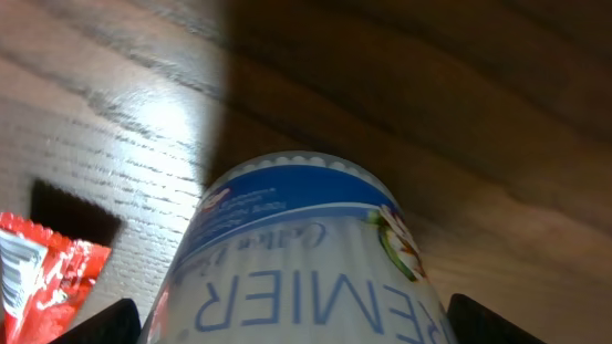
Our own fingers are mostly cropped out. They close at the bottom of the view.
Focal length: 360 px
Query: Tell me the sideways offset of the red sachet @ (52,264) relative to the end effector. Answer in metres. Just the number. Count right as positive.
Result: -0.08
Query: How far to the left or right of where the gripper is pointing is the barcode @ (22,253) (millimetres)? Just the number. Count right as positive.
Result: -85
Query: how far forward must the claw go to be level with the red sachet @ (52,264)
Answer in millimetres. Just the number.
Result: 26
